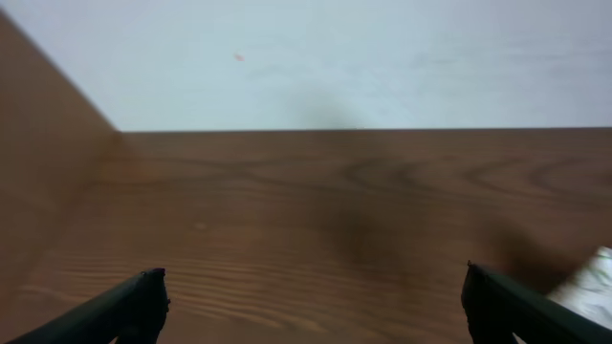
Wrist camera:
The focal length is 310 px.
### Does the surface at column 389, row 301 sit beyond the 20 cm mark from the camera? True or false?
true

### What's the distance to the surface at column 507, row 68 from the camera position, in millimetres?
441

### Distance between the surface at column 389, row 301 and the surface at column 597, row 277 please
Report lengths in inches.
9.1

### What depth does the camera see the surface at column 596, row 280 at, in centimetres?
22.1

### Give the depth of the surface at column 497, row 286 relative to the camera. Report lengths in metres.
0.076

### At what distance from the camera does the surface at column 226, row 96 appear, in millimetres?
566

